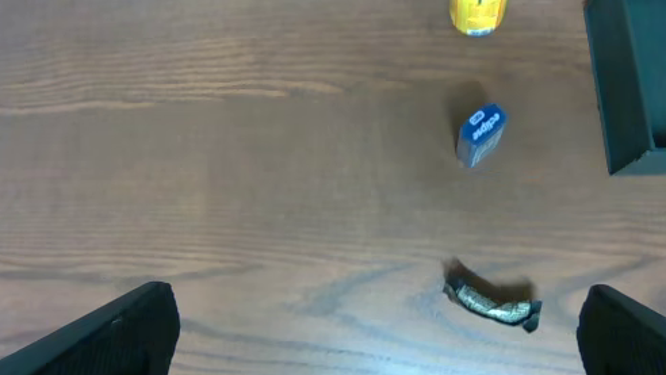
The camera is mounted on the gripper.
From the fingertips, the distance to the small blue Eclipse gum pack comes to 279 mm.
